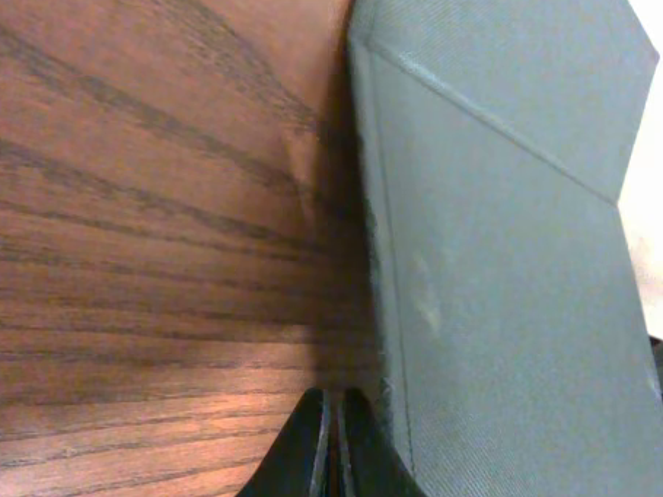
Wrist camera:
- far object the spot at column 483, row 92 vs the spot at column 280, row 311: The spot at column 483, row 92.
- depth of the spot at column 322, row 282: 4.8 in.
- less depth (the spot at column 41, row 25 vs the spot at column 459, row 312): The spot at column 41, row 25.
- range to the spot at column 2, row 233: 2.8 in.
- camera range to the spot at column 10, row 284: 2.9 in.
